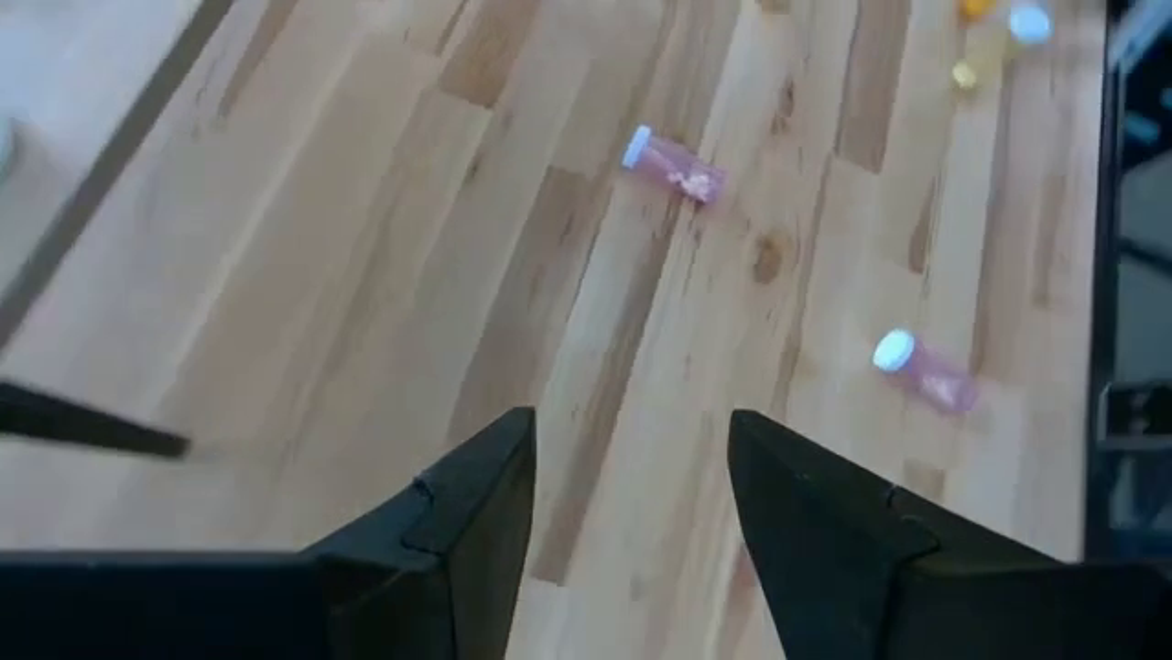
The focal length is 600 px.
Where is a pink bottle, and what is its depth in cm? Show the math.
Position in the image: (661, 158)
Edges: (629, 143), (720, 189)
Size in pixels = sqrt((720 - 629)^2 + (189 - 143)^2) = 102 px
True size: about 6.8 cm
Depth = focal length * true size / size in pixels = 600 * 6.8 / 102 = 40.0 cm
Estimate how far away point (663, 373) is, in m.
0.352
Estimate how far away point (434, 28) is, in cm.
37.7
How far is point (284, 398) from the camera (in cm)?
30.6
